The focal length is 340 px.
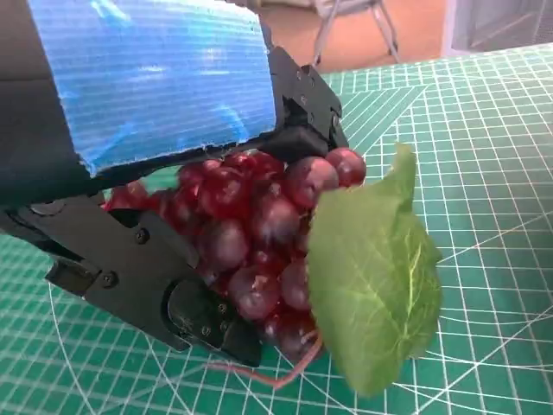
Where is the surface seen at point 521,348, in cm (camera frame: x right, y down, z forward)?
(8.0, 4.5, 10.9)

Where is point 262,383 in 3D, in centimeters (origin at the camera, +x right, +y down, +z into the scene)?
(-0.5, 6.5, 12.5)

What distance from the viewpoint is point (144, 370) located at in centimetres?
14.1

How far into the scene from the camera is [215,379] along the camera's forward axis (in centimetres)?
13.1

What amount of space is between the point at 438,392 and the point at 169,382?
0.099 meters

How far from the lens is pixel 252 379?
0.127 meters

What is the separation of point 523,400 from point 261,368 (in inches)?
3.32

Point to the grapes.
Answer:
(259, 233)

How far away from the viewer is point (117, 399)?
13.4 centimetres

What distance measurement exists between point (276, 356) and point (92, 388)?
80mm

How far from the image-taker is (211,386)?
0.130 metres

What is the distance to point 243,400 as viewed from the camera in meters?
0.123

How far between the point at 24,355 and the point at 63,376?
0.029m

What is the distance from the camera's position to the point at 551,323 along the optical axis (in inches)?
4.44

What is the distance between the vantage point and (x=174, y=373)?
13.7cm
